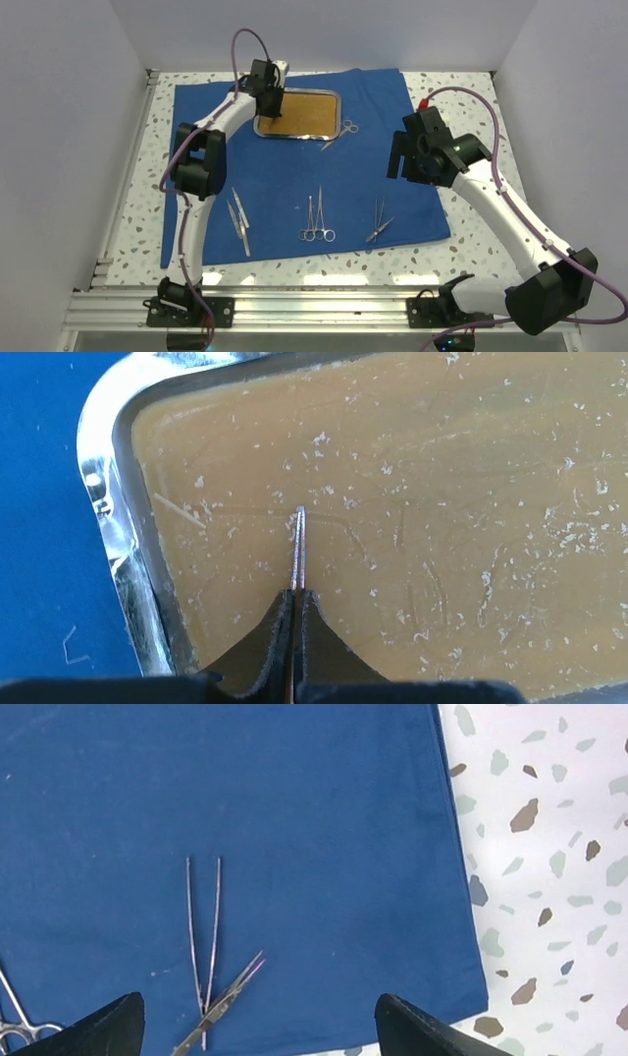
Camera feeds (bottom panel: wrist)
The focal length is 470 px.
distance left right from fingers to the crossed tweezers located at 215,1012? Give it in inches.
left by 1.3 inches
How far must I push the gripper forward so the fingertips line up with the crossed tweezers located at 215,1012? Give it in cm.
~9.1 centimetres
